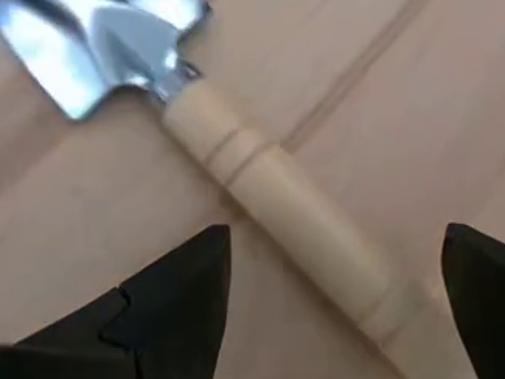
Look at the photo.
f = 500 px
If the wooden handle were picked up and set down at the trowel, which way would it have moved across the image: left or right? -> Left
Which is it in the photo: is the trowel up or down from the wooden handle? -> Up
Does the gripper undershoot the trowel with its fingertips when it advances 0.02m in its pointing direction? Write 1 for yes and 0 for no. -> 1
